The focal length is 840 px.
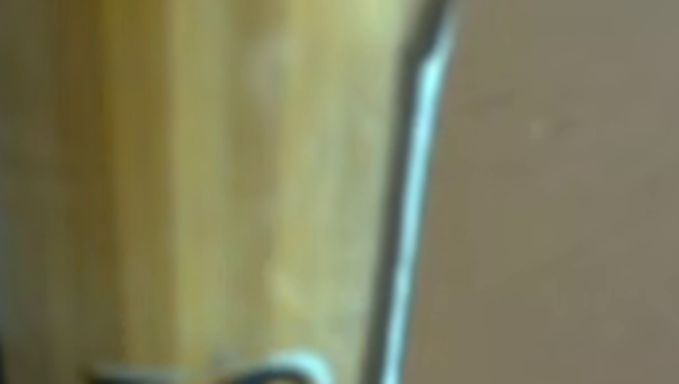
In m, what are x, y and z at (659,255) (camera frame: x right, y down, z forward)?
(0.126, 0.024, 0.370)

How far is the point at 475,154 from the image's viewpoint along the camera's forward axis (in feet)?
1.071

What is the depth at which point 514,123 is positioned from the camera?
0.311m

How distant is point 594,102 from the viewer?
0.300 meters

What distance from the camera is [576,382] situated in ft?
1.533

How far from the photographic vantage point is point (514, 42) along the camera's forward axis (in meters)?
0.279

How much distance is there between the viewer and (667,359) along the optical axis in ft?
1.444

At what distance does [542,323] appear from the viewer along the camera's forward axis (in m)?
0.422

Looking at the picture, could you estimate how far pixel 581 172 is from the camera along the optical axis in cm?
33.0

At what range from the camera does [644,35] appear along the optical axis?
0.274m
